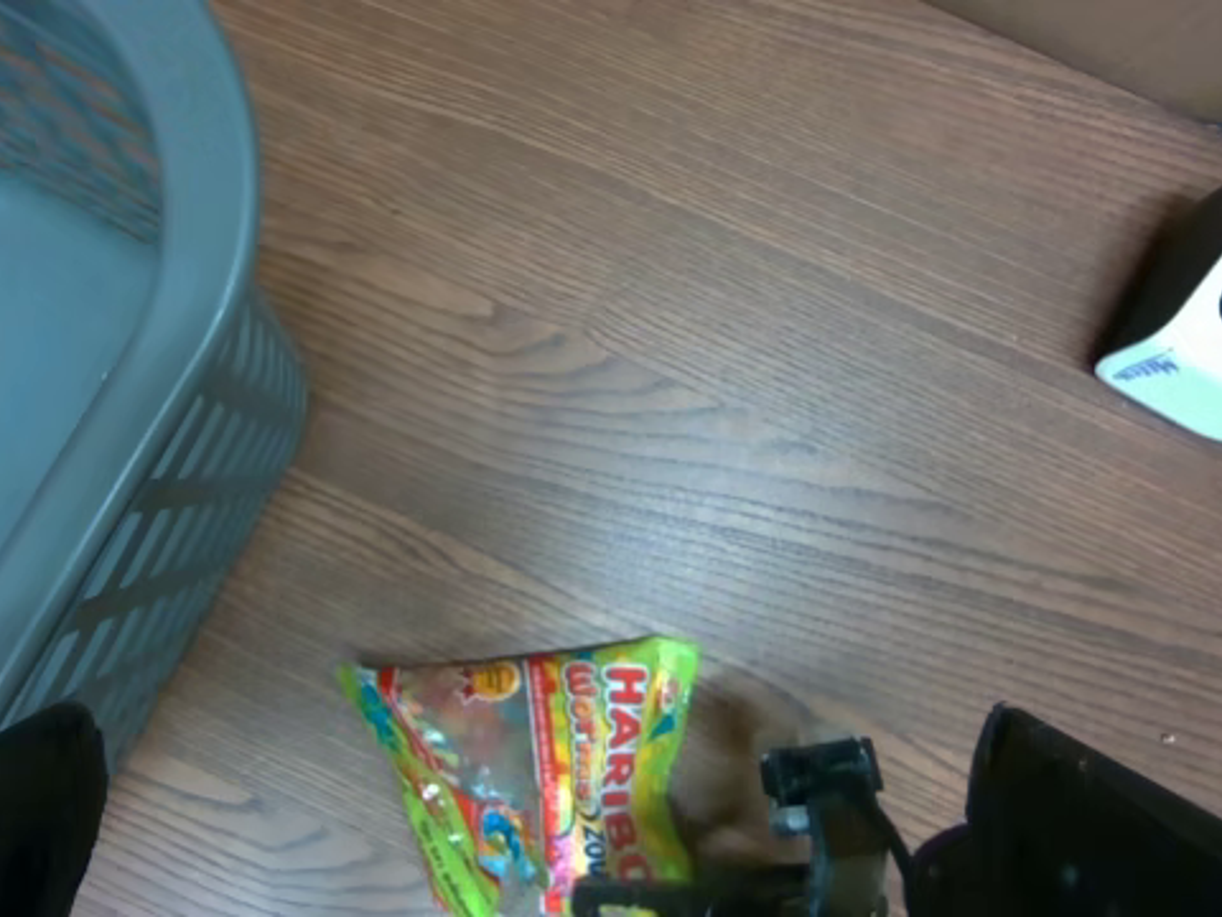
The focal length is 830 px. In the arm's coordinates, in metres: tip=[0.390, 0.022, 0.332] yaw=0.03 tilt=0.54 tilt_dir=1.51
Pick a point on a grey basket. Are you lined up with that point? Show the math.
Grey basket: at (6, 383)
Going straight down, the gripper lands at: (496, 576)
Gap right in the picture: about -0.259 m
Gap up in the picture: about 0.099 m
Picture right, in the arm's axes = (cos(yaw), sin(yaw)) = (cos(0.03), sin(0.03)) = (1.000, 0.030)
Picture up, in the arm's axes = (-sin(yaw), cos(yaw)) = (-0.030, 1.000)
Move = gap right * picture right + gap up * picture up = -0.259 * (1.000, 0.030) + 0.099 * (-0.030, 1.000) = (-0.262, 0.091) m
Goal = tip + move = (0.390, 0.022) + (-0.262, 0.091) = (0.128, 0.113) m
Length of the move = sqrt((-0.262)^2 + 0.091^2) = 0.277 m
Lined up (within 0.02 m)? 0.277 >= 0.02, so no
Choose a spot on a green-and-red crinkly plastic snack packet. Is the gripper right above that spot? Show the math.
Green-and-red crinkly plastic snack packet: at (533, 739)
Going straight down, the gripper lands at: (496, 576)
Gap right in the picture: about 0.018 m
Gap up in the picture: about -0.074 m
Picture right, in the arm's axes = (cos(yaw), sin(yaw)) = (cos(0.03), sin(0.03)) = (1.000, 0.030)
Picture up, in the arm's axes = (-sin(yaw), cos(yaw)) = (-0.030, 1.000)
Move = gap right * picture right + gap up * picture up = 0.018 * (1.000, 0.030) + (-0.074) * (-0.030, 1.000) = (0.020, -0.073) m
Goal = tip + move = (0.390, 0.022) + (0.020, -0.073) = (0.410, -0.051) m
Length of the move = sqrt(0.020^2 + (-0.073)^2) = 0.076 m
Lined up (within 0.02 m)? 0.076 >= 0.02, so no
